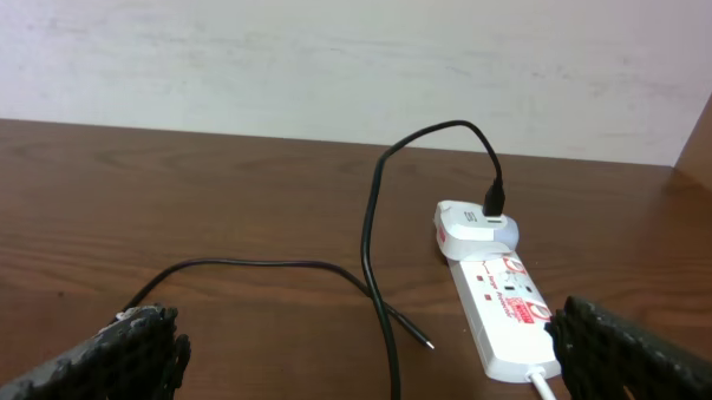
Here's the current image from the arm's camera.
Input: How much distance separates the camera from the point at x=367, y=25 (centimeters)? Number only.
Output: 51.8
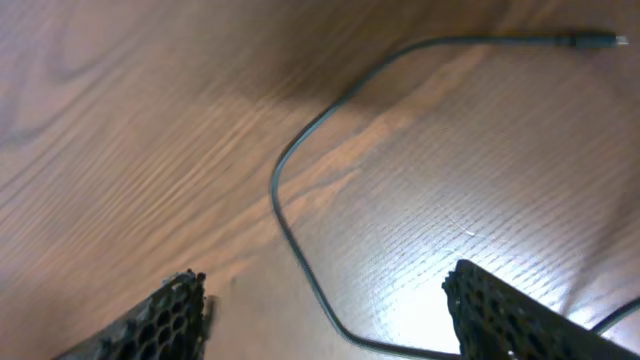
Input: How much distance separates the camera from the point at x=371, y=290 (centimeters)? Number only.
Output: 23.4
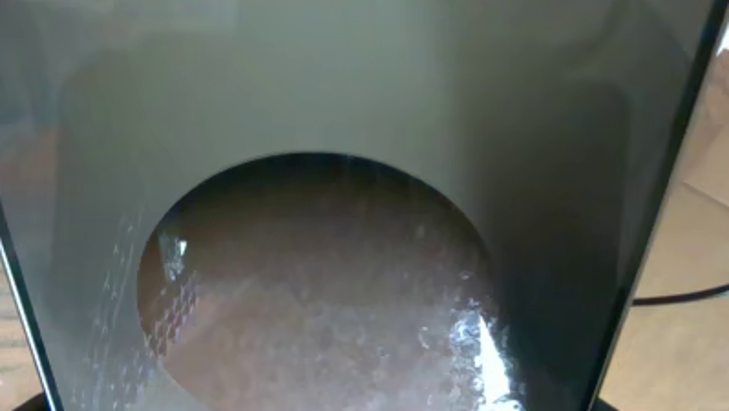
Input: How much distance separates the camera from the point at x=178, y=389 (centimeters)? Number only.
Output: 9.0
